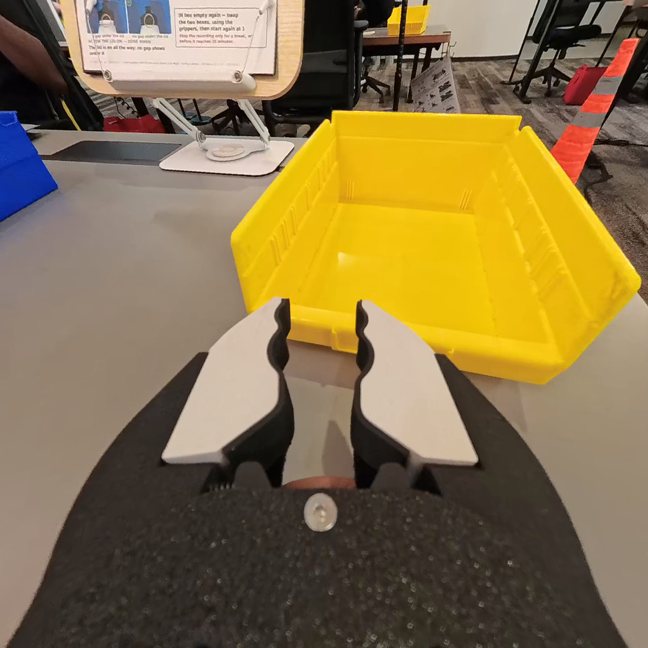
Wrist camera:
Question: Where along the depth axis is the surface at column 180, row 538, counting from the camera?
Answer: 45 mm.

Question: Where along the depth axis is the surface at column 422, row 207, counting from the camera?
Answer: 375 mm.

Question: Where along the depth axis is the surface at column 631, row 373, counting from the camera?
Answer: 209 mm.

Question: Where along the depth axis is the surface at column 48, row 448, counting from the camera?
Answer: 188 mm.

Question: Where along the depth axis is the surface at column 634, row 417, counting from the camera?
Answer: 188 mm.

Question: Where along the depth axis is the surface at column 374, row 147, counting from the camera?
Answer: 345 mm.

